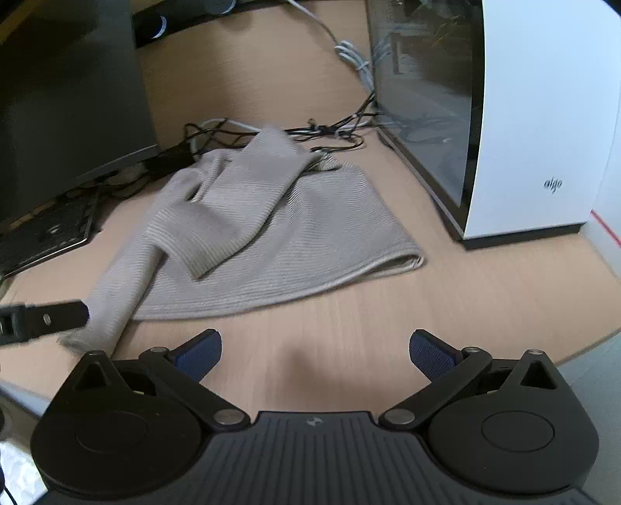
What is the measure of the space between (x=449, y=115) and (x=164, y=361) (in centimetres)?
28.8

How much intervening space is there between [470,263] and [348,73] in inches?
18.04

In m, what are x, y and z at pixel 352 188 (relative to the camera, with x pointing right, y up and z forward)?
(0.050, 0.093, 0.346)

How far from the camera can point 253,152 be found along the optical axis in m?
0.413

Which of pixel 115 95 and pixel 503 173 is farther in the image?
pixel 115 95

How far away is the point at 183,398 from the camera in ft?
0.204

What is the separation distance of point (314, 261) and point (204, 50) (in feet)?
1.657

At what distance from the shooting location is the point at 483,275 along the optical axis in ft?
0.793

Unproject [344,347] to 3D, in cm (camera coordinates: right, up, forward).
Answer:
(2.4, -6.0, 21.1)

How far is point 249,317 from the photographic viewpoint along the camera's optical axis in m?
0.242

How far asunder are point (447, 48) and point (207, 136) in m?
0.437

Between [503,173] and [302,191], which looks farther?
[302,191]

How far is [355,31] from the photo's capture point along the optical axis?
1.412ft

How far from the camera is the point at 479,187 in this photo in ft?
0.710

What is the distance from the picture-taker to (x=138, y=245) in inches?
11.54

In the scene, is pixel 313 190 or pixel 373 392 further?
pixel 313 190

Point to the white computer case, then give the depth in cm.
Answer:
(543,116), 16.4 cm

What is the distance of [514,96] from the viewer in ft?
0.519
